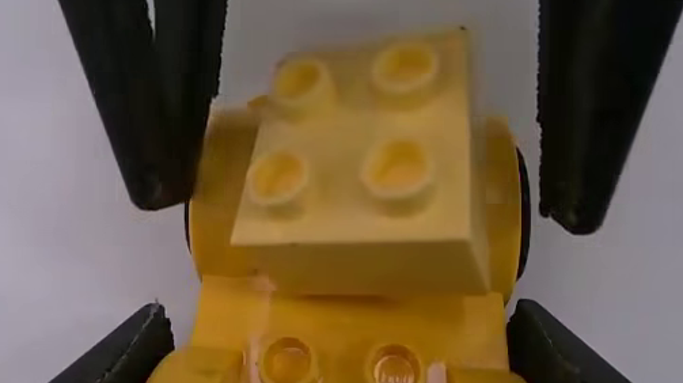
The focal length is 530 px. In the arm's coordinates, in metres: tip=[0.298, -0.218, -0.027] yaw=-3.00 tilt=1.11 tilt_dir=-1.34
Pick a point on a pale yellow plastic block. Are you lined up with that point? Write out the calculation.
Pale yellow plastic block: at (342, 162)
Going straight down, the gripper lands at: (326, 336)
Gap right in the picture ≈ 0.009 m
Gap up in the picture ≈ 0.014 m
Picture right, in the arm's axes = (cos(yaw), sin(yaw)) = (cos(-3.00), sin(-3.00)) = (-0.990, -0.141)
Picture up, in the arm's axes = (-sin(yaw), cos(yaw)) = (0.141, -0.990)
Move = gap right × picture right + gap up × picture up = 0.009 × (-0.990, -0.141) + 0.014 × (0.141, -0.990) = (-0.007, -0.015) m
New position = tip + move = (0.298, -0.218) + (-0.007, -0.015) = (0.291, -0.233) m
Length of the move = √((-0.007)² + (-0.015)²) = 0.017 m
Lined up (within 0.02 m)? 0.017 < 0.02, so yes
